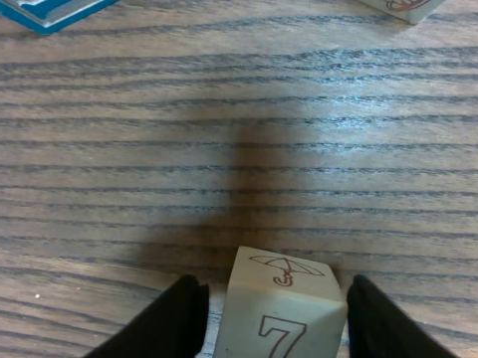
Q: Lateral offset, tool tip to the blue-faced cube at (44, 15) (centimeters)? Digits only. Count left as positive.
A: 6.3
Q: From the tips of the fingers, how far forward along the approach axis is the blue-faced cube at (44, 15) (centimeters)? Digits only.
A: 3.3
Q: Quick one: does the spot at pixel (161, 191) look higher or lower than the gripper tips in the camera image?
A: higher
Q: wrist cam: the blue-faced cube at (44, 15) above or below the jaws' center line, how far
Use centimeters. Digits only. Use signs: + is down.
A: -7.4
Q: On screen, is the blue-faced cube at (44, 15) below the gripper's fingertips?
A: no
